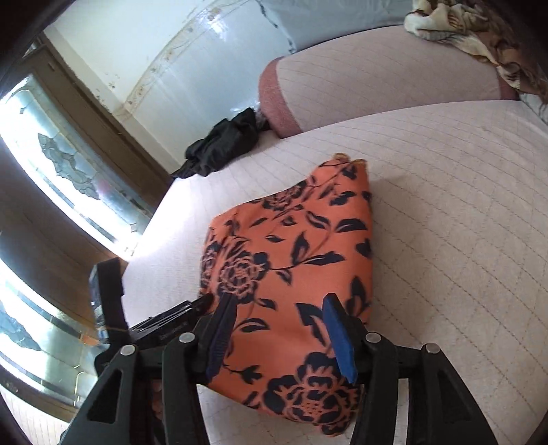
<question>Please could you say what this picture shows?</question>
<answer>It shows a black gripper over a quilted bed with a floral orange cloth lying on it.</answer>
<question>does the surface at (324,291) exceed 200 millimeters in distance from the camera</question>
<answer>no</answer>
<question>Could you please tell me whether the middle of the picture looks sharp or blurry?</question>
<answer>Fairly sharp</answer>
<question>From this vantage point, how far off is the surface at (409,182)?</question>
<answer>238 millimeters</answer>
<question>How big is the depth gap between the surface at (166,159) and the orange cloth @ (291,246)?</question>
<answer>865 millimeters</answer>
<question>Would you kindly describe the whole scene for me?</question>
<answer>A wide-angle view looks down on a bed with a pale, quilted cover, where an orange cloth with a dark floral pattern lies in front of a black gripper. A crumpled black cloth lies farther back near a pillow in a matching quilted fabric, and a patterned scarf-like cloth is at the upper right. On the left there is a brown frame with bright, patterned glass panels.</answer>
<question>Along the viewing direction, how far away is the dark garment @ (222,143)?</question>
<answer>542 millimeters</answer>
